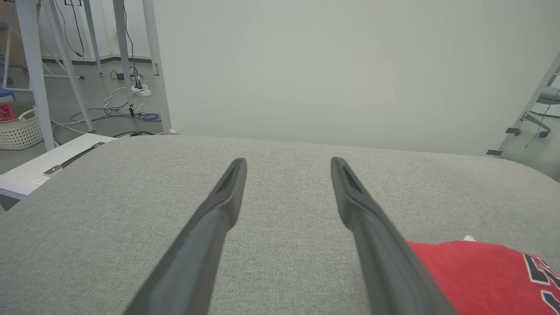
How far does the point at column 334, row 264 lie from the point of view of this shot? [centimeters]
Around 23.2cm
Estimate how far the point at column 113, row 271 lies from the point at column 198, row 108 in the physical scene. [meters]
Around 0.557m
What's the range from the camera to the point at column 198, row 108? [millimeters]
Around 688mm
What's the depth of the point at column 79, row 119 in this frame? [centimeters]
Around 125.0cm
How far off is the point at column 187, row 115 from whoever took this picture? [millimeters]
Around 703mm
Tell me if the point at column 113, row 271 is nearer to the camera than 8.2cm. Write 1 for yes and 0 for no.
0
